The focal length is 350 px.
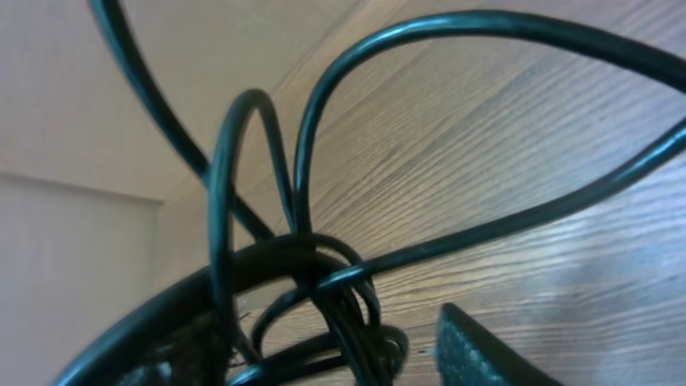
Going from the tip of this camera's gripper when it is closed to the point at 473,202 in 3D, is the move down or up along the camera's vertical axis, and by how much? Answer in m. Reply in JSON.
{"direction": "up", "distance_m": 0.025}

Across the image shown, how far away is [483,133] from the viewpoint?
330 mm

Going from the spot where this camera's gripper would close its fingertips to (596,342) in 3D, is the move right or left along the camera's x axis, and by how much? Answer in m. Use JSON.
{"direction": "right", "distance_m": 0.180}

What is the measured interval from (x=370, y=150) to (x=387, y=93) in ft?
0.24

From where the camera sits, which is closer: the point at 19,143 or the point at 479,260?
the point at 479,260

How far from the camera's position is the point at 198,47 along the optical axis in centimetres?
54.7

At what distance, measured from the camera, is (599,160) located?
259 mm

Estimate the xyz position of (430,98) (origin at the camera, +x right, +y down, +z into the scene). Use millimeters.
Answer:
(99, -102, 383)

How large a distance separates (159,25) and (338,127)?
0.991ft

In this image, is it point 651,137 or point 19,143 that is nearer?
point 651,137

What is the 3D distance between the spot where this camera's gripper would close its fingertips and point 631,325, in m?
0.24

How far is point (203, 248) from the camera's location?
0.74 meters

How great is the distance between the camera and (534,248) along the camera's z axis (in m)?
0.28

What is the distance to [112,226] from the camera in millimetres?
936

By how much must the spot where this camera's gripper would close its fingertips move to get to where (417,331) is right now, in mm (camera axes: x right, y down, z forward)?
(76, 104, 247)

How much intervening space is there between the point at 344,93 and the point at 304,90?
0.10 m

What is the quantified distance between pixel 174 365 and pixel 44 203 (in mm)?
1062

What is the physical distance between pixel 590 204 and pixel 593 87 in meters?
0.09

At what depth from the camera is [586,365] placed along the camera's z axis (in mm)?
242

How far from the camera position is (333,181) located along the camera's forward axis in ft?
1.55

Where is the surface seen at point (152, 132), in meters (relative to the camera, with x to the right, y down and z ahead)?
(-0.387, -0.121, 0.716)

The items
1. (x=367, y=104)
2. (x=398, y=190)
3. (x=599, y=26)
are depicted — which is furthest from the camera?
(x=367, y=104)

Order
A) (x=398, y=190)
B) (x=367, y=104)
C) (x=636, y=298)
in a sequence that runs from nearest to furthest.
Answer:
(x=636, y=298)
(x=398, y=190)
(x=367, y=104)

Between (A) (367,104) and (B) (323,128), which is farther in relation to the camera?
(B) (323,128)

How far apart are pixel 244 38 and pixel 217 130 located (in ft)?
0.83

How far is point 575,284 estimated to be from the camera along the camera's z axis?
256 millimetres

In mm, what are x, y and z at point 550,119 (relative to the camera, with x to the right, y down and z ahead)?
(176, -60, 289)
